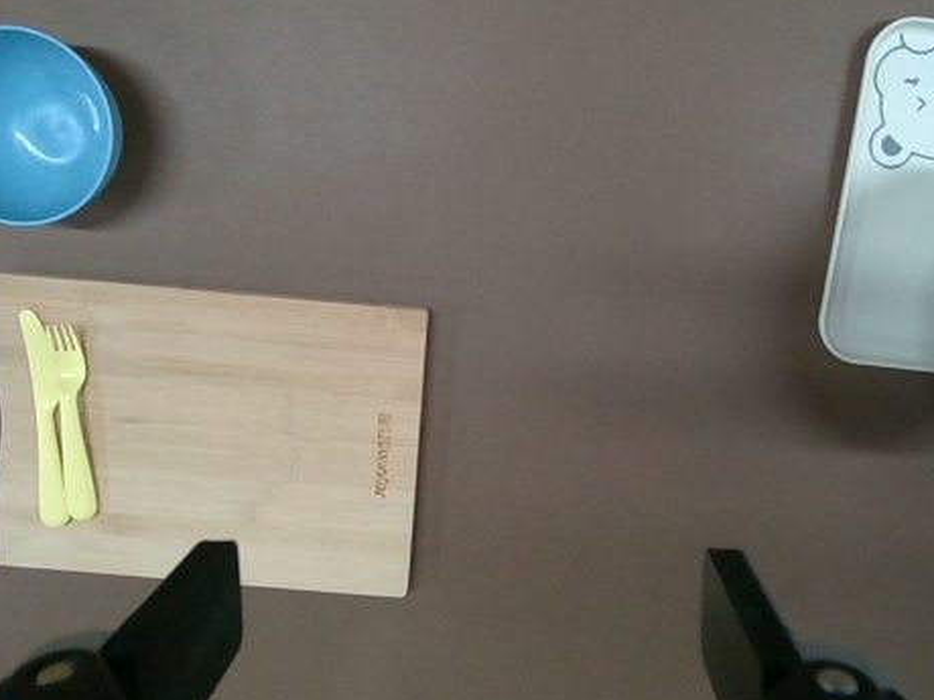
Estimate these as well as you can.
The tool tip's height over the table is 18 inches.
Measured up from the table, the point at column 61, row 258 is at 0 inches.
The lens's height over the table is 24 inches.
